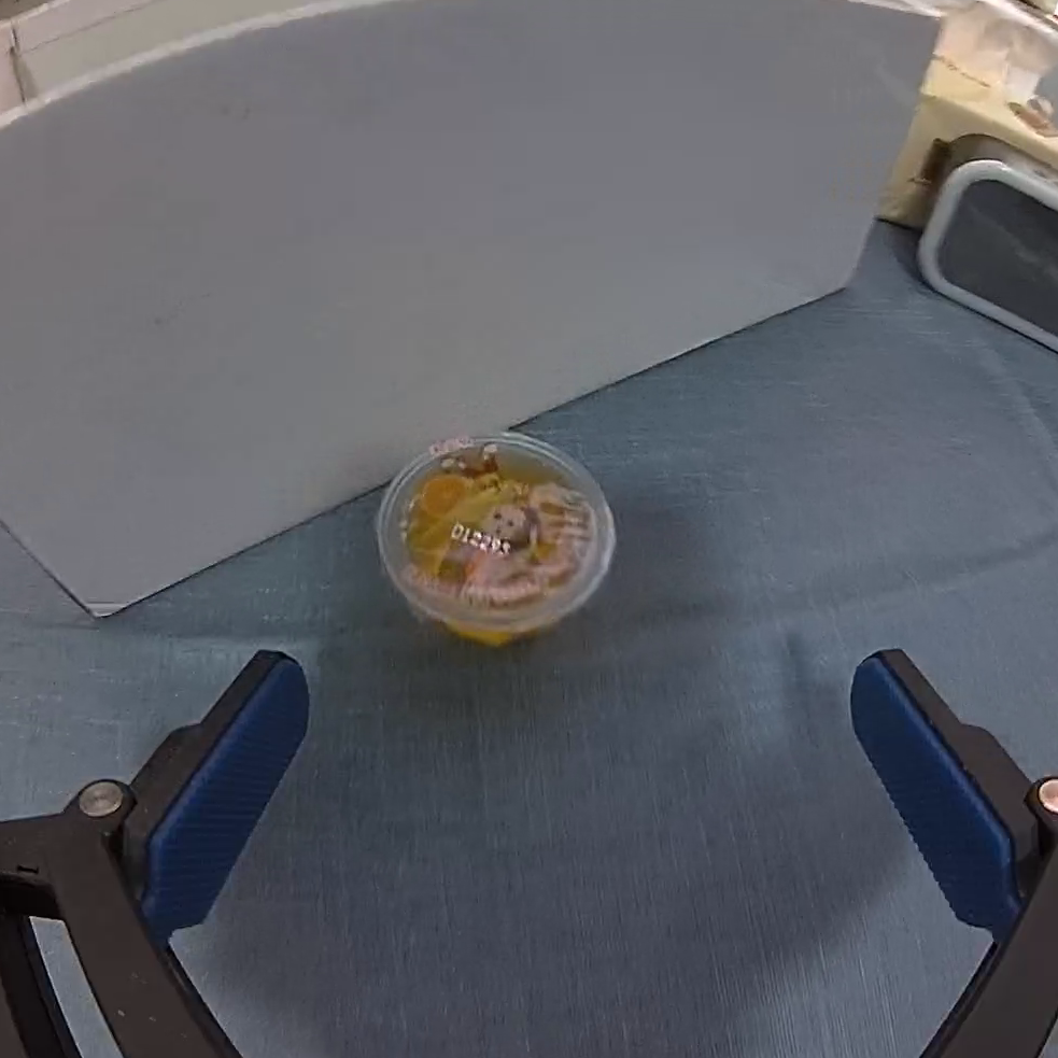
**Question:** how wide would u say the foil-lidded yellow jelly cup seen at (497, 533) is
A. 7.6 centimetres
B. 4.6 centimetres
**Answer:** B

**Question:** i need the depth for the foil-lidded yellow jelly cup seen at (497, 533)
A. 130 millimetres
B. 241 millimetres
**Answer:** A

